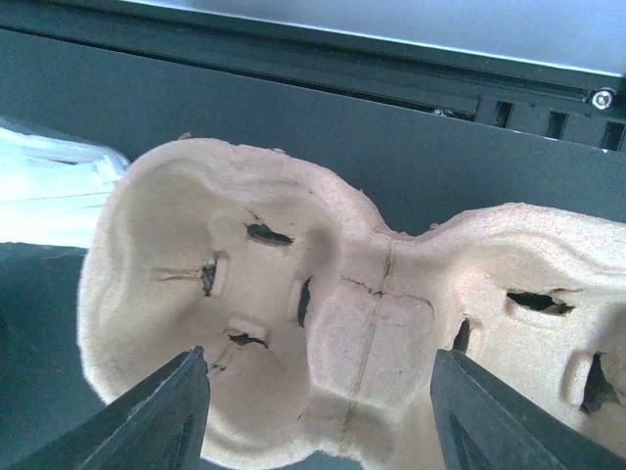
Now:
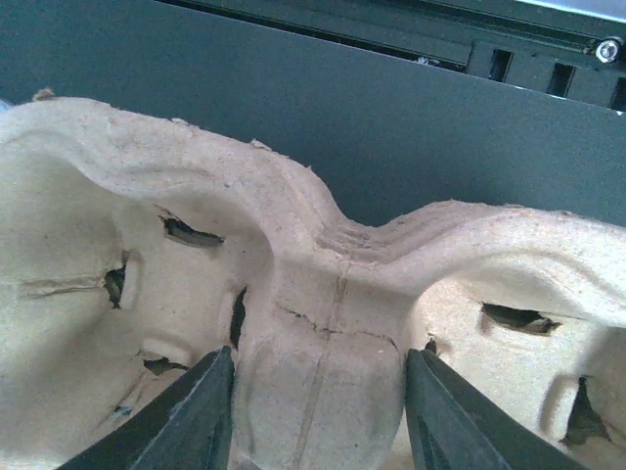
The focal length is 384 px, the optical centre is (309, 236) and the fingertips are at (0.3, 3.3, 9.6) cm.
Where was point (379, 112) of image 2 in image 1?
[403, 153]
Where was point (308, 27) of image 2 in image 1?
[345, 89]
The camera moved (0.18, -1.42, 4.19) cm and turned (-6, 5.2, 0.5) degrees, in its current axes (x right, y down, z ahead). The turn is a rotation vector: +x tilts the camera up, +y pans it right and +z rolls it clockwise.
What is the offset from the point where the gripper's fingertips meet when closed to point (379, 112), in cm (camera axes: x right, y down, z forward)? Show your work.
In image 1: (403, 153)
Lens distortion: small, but the point shifts too little to triangulate reliably
Depth by eye ~ 18.0 cm
Right of the camera = (x - centre x) * depth / focal length = (379 - 309) * 18.0 / 384 = 3.3 cm
Down from the camera = (y - centre y) * depth / focal length = (112 - 236) * 18.0 / 384 = -5.8 cm
From the fingertips = (right, down, depth) - fingertips = (3.3, -5.8, 18.0) - (0.3, 3.3, 9.6) = (3.0, -9.1, 8.4) cm
Is that point where the fingertips would close? no
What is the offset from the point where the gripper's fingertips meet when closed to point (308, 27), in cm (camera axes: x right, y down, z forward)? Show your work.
In image 1: (345, 89)
Lens distortion: small, but the point shifts too little to triangulate reliably
Depth by eye ~ 19.5 cm
Right of the camera = (x - centre x) * depth / focal length = (308 - 309) * 19.5 / 384 = -0.1 cm
Down from the camera = (y - centre y) * depth / focal length = (27 - 236) * 19.5 / 384 = -10.6 cm
From the fingertips = (right, down, depth) - fingertips = (-0.1, -10.6, 19.5) - (0.3, 3.3, 9.6) = (-0.4, -13.9, 9.9) cm
Is that point where the fingertips would close? no
